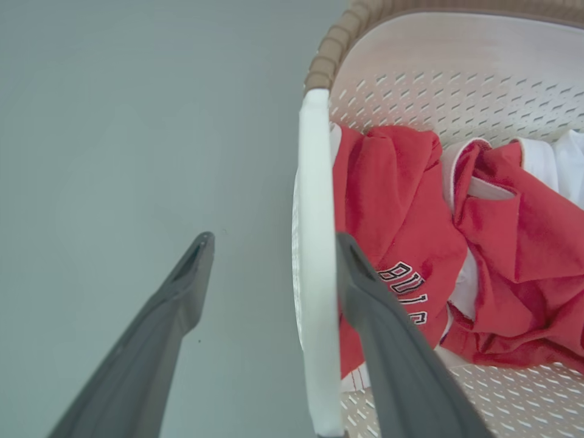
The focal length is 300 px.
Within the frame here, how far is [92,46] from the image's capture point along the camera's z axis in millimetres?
230

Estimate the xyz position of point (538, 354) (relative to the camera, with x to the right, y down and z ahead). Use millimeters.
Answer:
(183, 101, 219)

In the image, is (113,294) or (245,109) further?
(245,109)

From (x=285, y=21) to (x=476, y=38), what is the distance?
0.568 ft

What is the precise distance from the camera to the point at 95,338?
203mm

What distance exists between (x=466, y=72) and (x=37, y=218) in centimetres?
30.8

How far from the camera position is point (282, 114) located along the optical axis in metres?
0.259

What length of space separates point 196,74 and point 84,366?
0.247 meters

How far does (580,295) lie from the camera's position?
0.642 ft

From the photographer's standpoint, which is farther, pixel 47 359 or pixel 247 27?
pixel 247 27

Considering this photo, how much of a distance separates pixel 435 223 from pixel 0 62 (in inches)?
13.71

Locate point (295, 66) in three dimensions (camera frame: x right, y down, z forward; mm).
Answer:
(3, -135, 267)

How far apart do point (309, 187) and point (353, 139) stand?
4.47 inches

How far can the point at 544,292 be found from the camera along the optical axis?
204mm

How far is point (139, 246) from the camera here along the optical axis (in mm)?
219

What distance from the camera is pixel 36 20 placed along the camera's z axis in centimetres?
22.2

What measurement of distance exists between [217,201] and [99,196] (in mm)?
90

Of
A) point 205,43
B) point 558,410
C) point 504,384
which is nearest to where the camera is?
point 558,410

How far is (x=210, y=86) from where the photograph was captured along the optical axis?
248 mm

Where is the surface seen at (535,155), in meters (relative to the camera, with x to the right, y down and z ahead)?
(0.177, -0.046, 0.222)

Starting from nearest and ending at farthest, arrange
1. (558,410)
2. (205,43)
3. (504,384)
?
1. (558,410)
2. (504,384)
3. (205,43)

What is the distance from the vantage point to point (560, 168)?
0.229m
